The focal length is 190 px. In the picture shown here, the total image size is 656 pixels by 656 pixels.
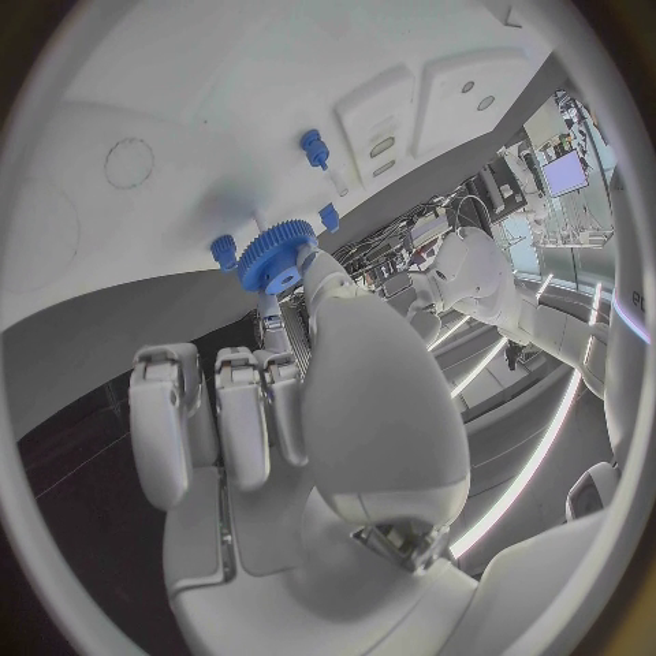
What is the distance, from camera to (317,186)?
0.154 m

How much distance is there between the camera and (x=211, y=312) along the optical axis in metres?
0.318

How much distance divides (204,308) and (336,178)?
26.2cm

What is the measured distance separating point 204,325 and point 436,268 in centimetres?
45.5

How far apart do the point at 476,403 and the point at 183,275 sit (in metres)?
4.335

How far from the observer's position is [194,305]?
0.237 metres

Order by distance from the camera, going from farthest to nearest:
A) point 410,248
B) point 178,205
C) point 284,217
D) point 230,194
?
1. point 410,248
2. point 284,217
3. point 230,194
4. point 178,205

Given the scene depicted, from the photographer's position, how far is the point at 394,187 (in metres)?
0.255

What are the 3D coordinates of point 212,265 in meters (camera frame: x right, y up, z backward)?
(-0.115, 0.053, -0.170)

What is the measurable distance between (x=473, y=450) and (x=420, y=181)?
3.502m

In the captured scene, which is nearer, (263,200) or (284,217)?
(263,200)

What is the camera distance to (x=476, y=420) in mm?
2463

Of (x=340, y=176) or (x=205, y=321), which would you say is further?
(x=205, y=321)

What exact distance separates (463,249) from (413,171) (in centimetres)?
12.6

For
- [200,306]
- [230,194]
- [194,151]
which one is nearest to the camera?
[194,151]

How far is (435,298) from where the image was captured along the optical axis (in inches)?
9.94

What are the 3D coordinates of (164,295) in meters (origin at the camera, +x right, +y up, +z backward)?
(-0.170, 0.028, -0.156)

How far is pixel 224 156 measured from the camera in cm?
7.5

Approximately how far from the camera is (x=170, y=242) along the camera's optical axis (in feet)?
0.329

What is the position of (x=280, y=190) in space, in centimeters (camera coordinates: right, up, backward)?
(-3.3, 9.0, -13.3)

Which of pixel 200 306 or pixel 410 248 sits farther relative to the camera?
pixel 410 248

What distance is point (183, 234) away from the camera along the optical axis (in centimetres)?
10.4

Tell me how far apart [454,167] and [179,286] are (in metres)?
0.492
